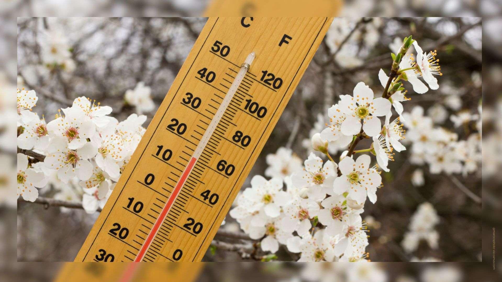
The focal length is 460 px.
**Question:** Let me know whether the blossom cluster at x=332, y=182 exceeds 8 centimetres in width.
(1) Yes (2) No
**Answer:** (2) No

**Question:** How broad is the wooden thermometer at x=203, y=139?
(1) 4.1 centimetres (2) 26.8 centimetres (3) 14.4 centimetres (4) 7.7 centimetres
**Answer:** (1) 4.1 centimetres

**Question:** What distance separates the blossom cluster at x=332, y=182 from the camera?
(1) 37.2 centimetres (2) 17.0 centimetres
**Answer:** (2) 17.0 centimetres

